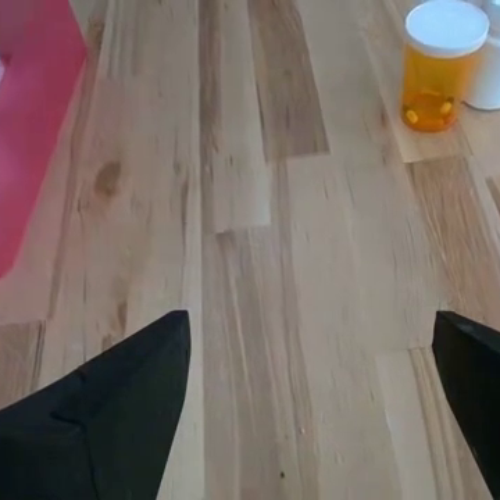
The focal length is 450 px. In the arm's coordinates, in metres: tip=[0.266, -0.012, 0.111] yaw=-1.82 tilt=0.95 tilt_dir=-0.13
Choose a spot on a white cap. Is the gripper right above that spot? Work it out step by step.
White cap: pixel (446, 25)
Spot straight below the gripper: (337, 432)
Gap right in the picture ~ 0.078 m
Gap up in the picture ~ 0.198 m
Picture right, in the arm's axes = (cos(yaw), sin(yaw)) = (cos(-1.82), sin(-1.82)) = (-0.247, -0.969)
Picture up, in the arm's axes = (-sin(yaw), cos(yaw)) = (0.969, -0.247)
Move = gap right * picture right + gap up * picture up = 0.078 * (-0.247, -0.969) + 0.198 * (0.969, -0.247) = (0.173, -0.124) m
Target = tip + move = (0.266, -0.012) + (0.173, -0.124) = (0.439, -0.136) m
Distance to move = sqrt(0.173**2 + (-0.124)**2) = 0.213 m
Lined up (within 0.02 m)? 0.213 >= 0.02, so no
